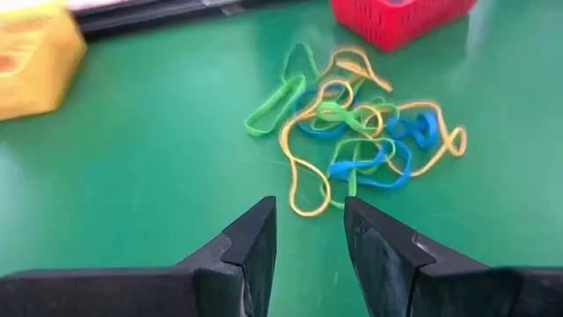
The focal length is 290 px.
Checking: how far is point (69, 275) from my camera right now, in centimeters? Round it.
about 4 centimeters

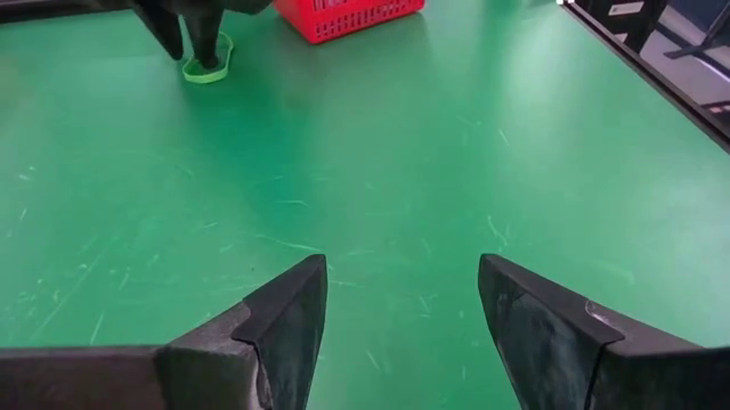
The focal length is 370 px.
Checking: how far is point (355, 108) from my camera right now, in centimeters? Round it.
about 28 centimeters

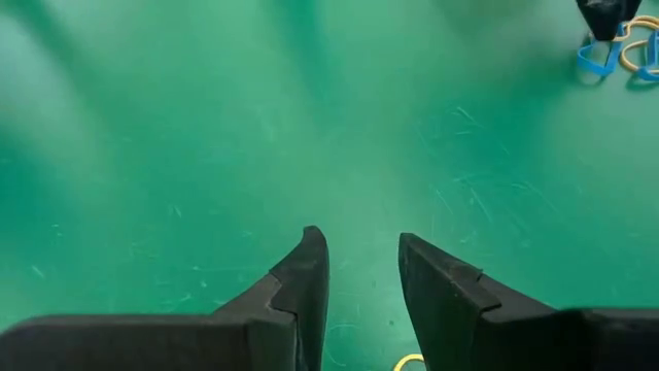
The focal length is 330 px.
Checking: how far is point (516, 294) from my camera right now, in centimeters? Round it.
about 7 centimeters

